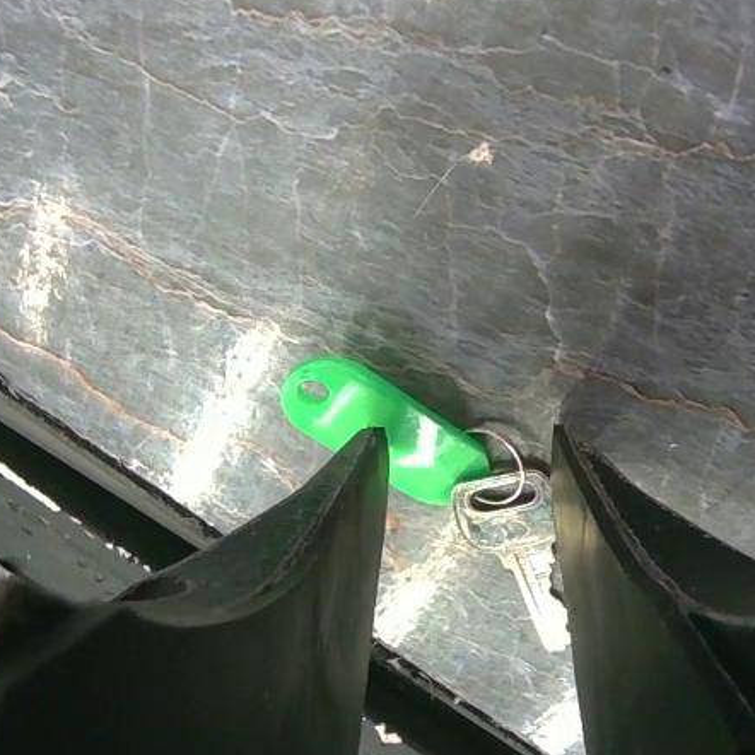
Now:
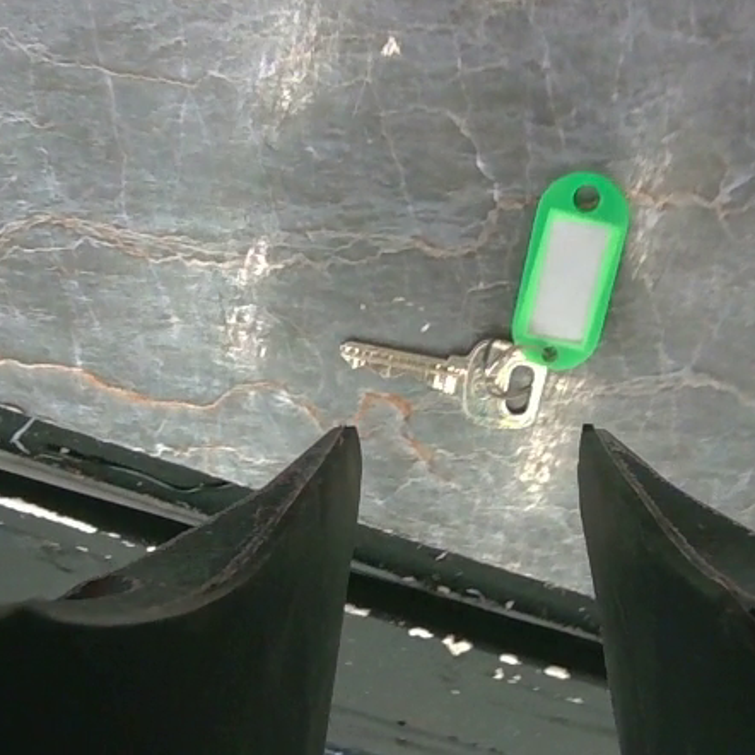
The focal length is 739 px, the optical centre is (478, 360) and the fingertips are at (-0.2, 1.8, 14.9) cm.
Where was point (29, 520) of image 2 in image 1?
out of view
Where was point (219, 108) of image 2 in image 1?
[264, 155]
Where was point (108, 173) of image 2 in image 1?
[129, 183]
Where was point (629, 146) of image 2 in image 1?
[735, 357]
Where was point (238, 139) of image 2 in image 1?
[278, 196]
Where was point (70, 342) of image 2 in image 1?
[63, 335]
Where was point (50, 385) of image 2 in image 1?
[36, 367]
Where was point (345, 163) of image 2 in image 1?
[393, 262]
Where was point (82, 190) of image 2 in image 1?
[99, 191]
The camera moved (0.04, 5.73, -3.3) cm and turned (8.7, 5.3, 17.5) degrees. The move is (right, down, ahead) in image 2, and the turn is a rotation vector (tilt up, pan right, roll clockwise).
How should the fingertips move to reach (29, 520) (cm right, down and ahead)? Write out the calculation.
Same point in image 1: out of view, so can't triangulate
Depth by eye ≈ 21.6 cm
Right of the camera ≈ -13.3 cm
Down from the camera ≈ 4.7 cm
From the fingertips = (right, down, depth) - fingertips = (-13.3, 4.7, 21.6) - (-0.2, 1.8, 14.9) = (-13.1, 2.9, 6.7) cm
Would the fingertips close on that exact spot? no
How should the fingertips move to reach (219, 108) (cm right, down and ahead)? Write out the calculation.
Same point in image 1: (264, 155)
Lens distortion: small
With the camera's turn undone = (264, 155) rotated by (-8.7, -5.3, -17.5) degrees = (158, 349)
Disparity in y = 349 - 108 = 241 px
Pixels from centre = 349 - 360 = -11 px
Depth = (focal length × move down - pixels from centre × move ahead) / disparity = (739 × 5.73 - (-11) × (-3.3)) / 241 = (4234.47 - 36.3) / 241 = 4198.17 / 241 = 17.4 cm
Right of the camera = (x - centre x) × depth / focal length = (219 - 478) × 17.4 / 739 = -6.1 cm
Down from the camera = (y - centre y) × depth / focal length = (108 - 360) × 17.4 / 739 = -5.9 cm
From the fingertips = (right, down, depth) - fingertips = (-6.1, -5.9, 17.4) - (-0.2, 1.8, 14.9) = (-5.9, -7.7, 2.5) cm
Would the fingertips close on that exact spot? no
